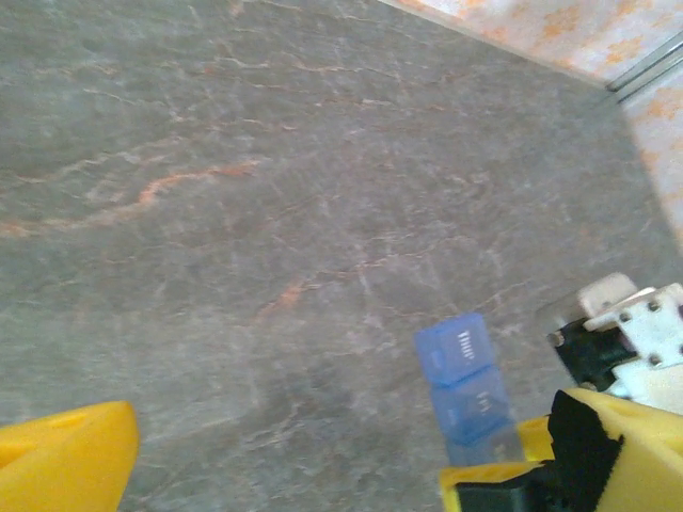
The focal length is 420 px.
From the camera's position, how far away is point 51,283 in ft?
0.75

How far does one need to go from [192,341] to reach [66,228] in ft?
0.32

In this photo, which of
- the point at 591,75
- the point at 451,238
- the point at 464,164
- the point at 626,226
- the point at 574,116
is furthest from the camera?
the point at 591,75

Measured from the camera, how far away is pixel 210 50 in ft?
1.10

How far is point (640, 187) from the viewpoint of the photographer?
0.58 m

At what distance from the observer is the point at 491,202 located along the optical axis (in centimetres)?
42.1

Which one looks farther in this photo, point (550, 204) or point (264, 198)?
point (550, 204)

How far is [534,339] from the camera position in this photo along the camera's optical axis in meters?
0.38

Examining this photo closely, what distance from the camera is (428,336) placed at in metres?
0.21

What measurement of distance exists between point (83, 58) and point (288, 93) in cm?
15.0

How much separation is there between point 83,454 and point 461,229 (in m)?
0.36

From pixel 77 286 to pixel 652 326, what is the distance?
27.0 cm

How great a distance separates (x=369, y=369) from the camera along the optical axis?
29.4 centimetres

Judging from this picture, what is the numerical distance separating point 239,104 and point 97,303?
18.4 centimetres

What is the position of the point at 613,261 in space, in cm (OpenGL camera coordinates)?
(31.9, -0.6, -47.9)

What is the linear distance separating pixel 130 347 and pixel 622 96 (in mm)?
804

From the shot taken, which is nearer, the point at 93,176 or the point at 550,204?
the point at 93,176

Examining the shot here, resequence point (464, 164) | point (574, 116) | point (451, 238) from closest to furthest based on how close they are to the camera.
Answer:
point (451, 238) < point (464, 164) < point (574, 116)

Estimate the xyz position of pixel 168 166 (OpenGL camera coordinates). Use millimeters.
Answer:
(-114, 61, -283)

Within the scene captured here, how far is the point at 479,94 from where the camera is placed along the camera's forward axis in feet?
1.59

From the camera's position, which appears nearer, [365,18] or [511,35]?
[365,18]

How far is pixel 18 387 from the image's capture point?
0.678 feet

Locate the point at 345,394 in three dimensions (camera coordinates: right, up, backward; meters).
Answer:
(0.006, -0.092, -0.280)
